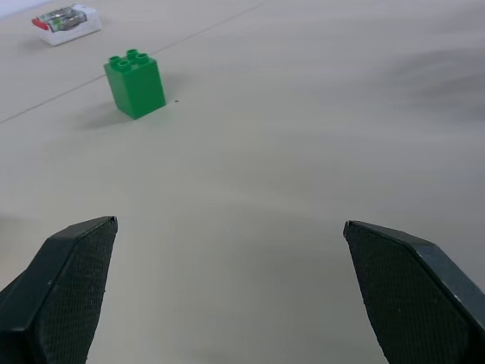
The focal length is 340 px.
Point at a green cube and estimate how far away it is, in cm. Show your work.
Location: (133, 74)
Edge pixels: (126, 53), (146, 113)
Apparent span = √((146 - 126)² + (113 - 53)²) = 63 px
Actual span ≈ 5.1 cm
Distance from the camera = focal length · actual span / apparent span = 340 · 5.1 / 63 = 27.5 cm
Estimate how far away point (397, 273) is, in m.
0.075
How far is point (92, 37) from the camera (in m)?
0.479
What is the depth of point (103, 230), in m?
0.092
